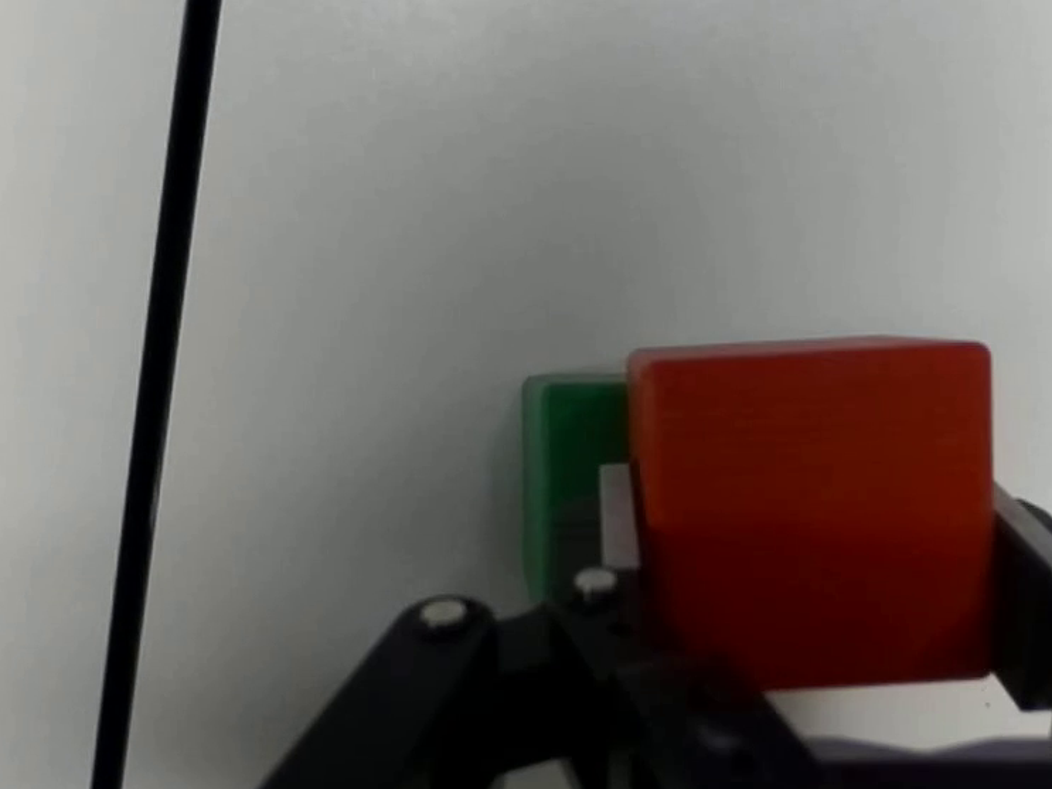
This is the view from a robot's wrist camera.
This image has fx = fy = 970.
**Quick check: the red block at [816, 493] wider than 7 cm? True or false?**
false

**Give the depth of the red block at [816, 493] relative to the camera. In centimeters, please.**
14.4

